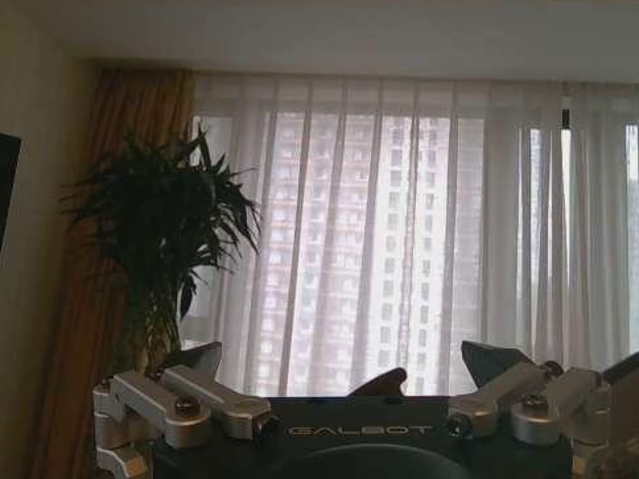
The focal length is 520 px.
Give me the depth of point [474, 292]. 2.54 metres.
Tell me the distance between the camera and point [568, 25]. 2.00 metres.
How far apart, point to point, are point [474, 292] and point [53, 227]? 2.08 metres.
